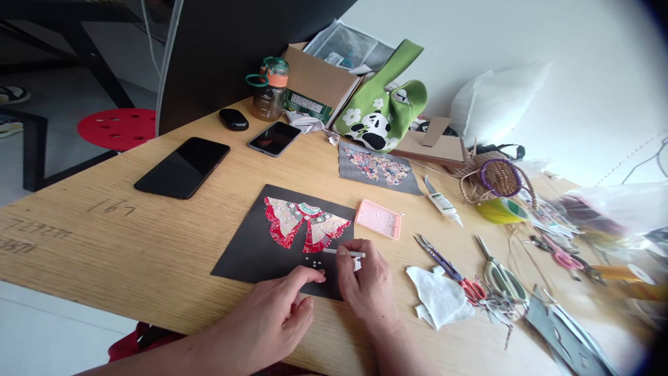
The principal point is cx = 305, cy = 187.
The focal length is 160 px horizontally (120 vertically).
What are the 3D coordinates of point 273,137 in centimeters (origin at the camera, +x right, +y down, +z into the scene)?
(-10.9, -22.6, 56.1)

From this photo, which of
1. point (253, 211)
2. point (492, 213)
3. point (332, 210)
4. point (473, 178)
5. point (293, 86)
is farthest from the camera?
point (473, 178)

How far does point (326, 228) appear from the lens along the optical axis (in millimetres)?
303

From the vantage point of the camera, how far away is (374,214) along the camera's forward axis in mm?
359

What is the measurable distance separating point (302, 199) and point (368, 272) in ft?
0.607

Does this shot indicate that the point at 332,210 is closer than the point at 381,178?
Yes

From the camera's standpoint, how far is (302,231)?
0.942 feet

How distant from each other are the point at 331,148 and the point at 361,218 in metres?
0.268

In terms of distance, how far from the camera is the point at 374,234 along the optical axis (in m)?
0.328

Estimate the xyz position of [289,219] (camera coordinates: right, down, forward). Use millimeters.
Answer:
(-27, 76, 293)

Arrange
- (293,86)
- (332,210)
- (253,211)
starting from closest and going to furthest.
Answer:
(253,211), (332,210), (293,86)

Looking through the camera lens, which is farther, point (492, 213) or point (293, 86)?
point (492, 213)

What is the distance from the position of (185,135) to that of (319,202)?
32.9 cm

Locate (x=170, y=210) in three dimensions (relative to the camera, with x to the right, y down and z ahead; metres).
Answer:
(-0.205, 0.047, 0.248)

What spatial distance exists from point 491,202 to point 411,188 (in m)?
0.265

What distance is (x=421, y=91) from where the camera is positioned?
47.4 cm

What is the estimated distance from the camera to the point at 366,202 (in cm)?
37.0

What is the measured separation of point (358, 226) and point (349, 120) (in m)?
0.378

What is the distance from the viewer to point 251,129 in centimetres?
40.7

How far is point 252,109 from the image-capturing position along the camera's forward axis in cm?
44.9

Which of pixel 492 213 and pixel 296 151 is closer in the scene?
pixel 296 151

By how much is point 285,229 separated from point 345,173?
0.243m

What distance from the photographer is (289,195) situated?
32.3 cm
